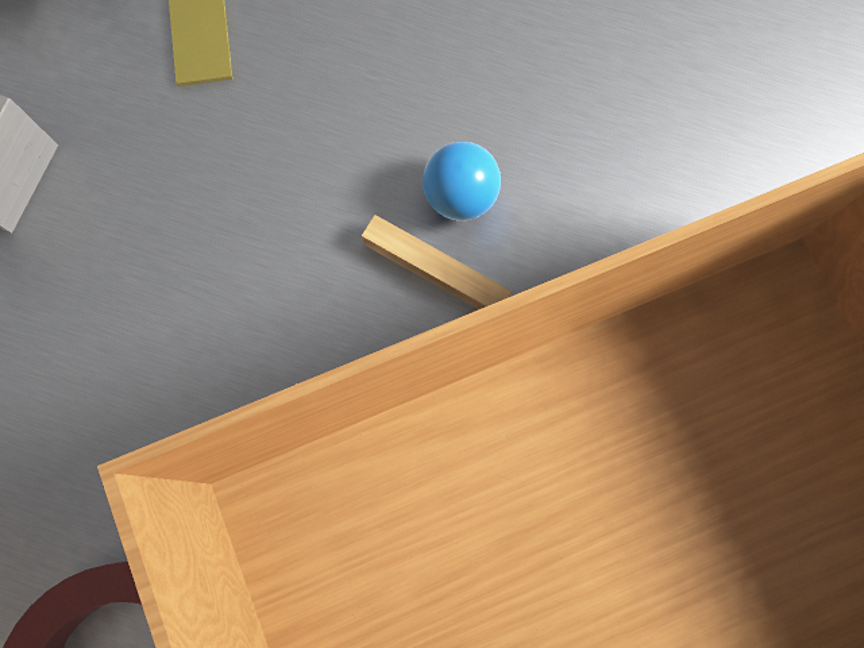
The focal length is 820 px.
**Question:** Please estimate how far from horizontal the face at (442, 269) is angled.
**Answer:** 1 deg.

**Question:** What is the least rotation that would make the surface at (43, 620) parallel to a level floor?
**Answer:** 0 deg.

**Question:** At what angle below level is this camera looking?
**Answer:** 77 deg.

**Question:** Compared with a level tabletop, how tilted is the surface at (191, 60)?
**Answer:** 0 deg.

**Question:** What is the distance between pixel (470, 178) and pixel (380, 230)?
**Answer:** 5 centimeters.

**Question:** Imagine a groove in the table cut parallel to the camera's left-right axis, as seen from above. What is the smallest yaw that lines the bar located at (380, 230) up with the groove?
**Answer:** 30 deg.

